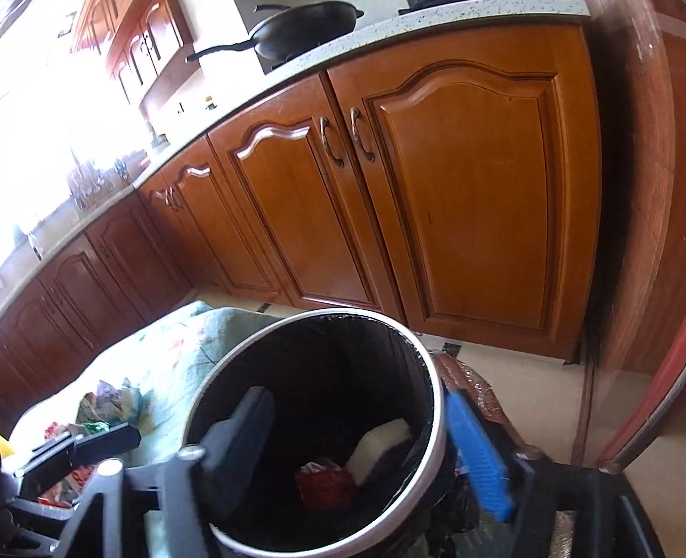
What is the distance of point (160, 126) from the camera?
74.51 inches

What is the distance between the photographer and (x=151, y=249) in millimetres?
1505

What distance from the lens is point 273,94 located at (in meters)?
0.59

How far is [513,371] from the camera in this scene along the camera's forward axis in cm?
65.8

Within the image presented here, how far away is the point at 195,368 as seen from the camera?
30.8 centimetres

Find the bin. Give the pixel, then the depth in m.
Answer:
(232, 383), 0.255 m

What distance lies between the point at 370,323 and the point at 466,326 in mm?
578

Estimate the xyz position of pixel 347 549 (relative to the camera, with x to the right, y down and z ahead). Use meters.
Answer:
(0.000, 0.132, 0.107)

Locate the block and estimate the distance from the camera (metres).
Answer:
(380,443), 0.271 metres

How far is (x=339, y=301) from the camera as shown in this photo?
96.1cm

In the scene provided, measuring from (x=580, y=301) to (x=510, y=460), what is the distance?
62.8cm

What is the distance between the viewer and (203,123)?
762mm

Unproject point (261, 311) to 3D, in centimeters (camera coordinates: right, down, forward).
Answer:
(-33.6, 12.8, 123.0)

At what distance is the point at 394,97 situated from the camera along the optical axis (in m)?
0.48

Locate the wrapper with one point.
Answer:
(326, 487)

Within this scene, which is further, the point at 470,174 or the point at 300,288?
the point at 300,288

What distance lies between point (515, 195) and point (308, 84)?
45.6 cm

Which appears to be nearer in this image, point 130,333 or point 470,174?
point 470,174

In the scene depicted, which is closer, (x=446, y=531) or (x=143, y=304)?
(x=446, y=531)

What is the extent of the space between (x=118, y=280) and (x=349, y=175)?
147.9cm
